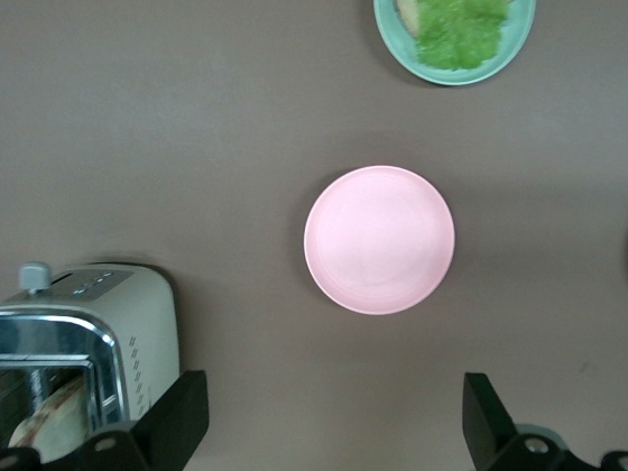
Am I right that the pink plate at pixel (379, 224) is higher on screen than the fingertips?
Yes.
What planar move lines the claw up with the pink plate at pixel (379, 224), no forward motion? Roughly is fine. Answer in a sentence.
Slide 0.03 metres right and 0.04 metres up.
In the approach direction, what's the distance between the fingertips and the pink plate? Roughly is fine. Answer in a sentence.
That'd be 0.43 metres.
